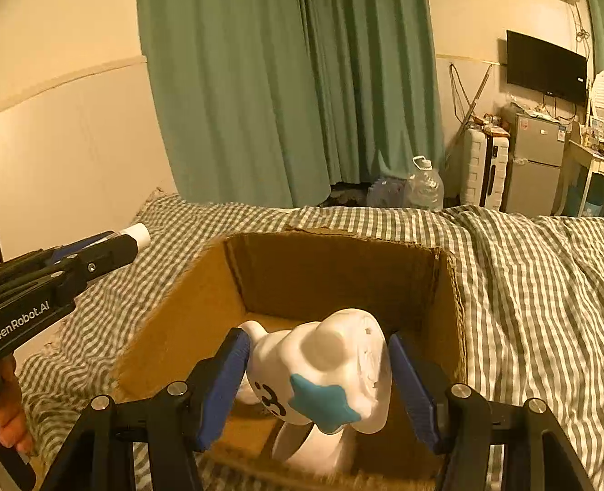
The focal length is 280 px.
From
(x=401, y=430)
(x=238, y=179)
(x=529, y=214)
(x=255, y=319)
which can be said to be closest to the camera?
(x=401, y=430)

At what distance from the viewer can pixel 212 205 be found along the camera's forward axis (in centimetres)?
74.9

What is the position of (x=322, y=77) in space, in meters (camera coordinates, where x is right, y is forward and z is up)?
(0.145, 1.945, 1.340)

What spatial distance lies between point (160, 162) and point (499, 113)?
217.6 centimetres

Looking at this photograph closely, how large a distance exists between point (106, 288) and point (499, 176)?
2016mm

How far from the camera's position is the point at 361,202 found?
2.098 meters

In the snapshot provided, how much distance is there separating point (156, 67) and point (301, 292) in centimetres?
94.9

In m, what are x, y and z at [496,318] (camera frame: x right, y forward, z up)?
(0.271, 0.315, -0.100)

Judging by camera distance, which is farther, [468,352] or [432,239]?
[432,239]

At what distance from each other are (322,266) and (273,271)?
6.7 cm

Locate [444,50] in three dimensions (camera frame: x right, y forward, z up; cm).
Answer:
(100.4, 148.5, 145.5)

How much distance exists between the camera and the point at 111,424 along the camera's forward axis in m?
0.051

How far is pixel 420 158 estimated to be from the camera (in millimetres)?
1582

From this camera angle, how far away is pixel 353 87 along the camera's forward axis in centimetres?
193.6

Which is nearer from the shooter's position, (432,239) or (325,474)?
(325,474)

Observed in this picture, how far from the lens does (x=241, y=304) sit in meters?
0.405

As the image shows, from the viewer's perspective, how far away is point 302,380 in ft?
0.293

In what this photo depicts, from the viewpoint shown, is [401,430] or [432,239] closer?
[401,430]

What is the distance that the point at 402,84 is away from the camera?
68.54 inches

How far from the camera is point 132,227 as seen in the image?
0.523 feet

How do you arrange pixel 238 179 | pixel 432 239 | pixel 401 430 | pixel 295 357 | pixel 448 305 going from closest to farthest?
pixel 295 357 < pixel 448 305 < pixel 401 430 < pixel 432 239 < pixel 238 179

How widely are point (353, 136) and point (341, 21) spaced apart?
3.284 feet

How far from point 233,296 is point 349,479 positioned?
0.983 ft
